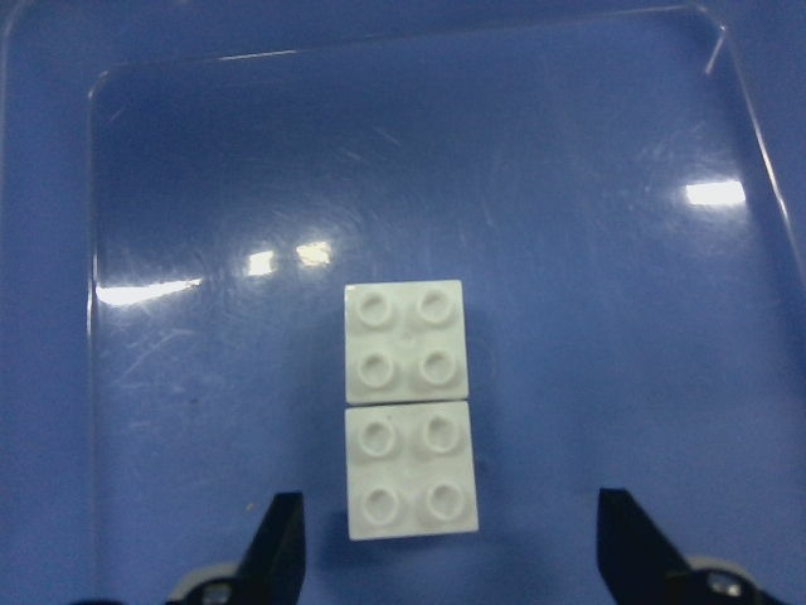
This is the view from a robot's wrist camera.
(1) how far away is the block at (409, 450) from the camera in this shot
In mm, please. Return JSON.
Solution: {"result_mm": 148}
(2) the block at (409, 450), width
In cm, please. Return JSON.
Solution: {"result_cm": 3.1}
